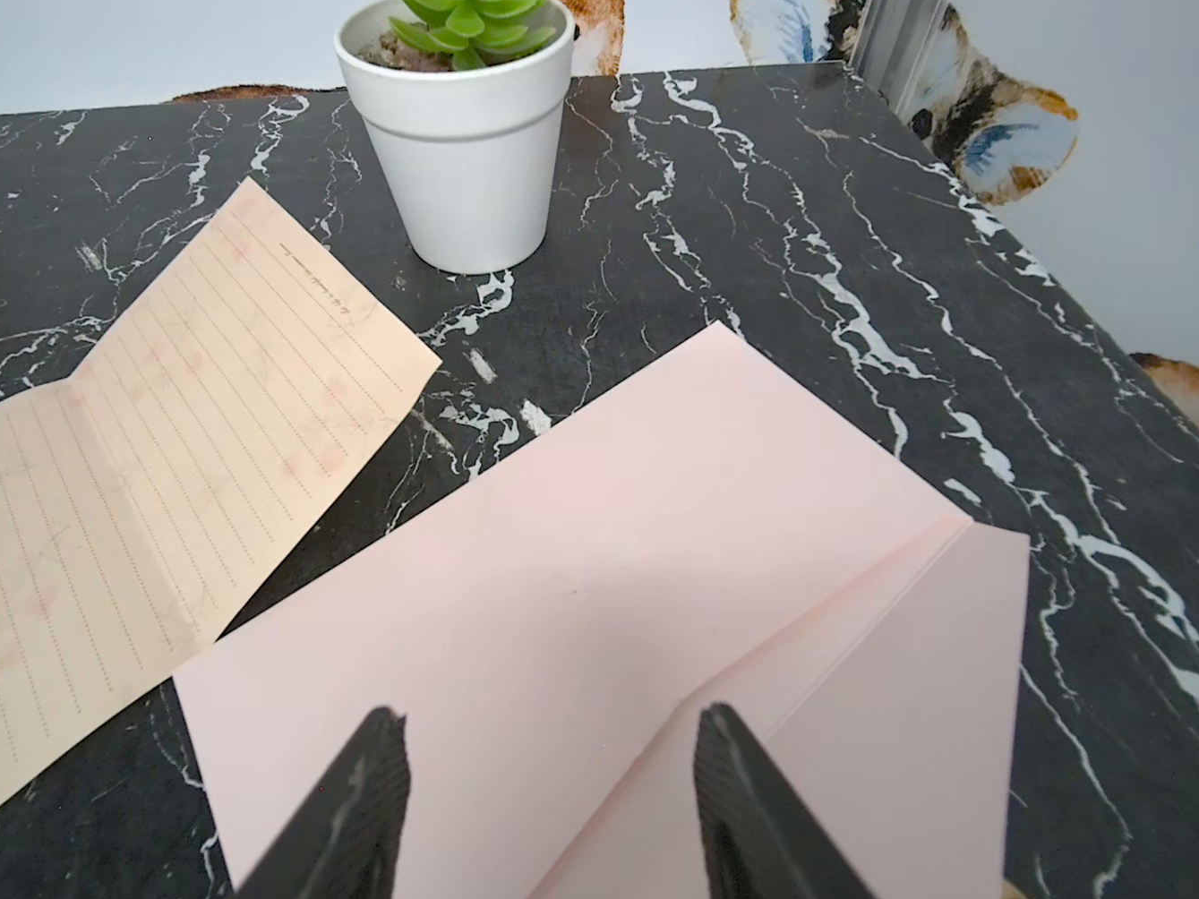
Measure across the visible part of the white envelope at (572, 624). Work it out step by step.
Real size ≈ 22.0 cm
Opposite edges: (249, 624), (1022, 624)
Size in the image = 1022 - 249 = 773 px
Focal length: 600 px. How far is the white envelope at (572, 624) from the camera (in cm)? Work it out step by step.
Depth = focal length × real size / size in the image = 600 × 22.0 / 773 = 17.1 cm
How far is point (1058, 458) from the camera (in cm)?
20.8
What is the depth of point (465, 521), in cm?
19.2
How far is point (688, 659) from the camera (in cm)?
16.5
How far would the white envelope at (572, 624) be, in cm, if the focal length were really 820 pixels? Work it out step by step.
Depth = focal length × real size / size in the image = 820 × 22.0 / 773 = 23.3 cm
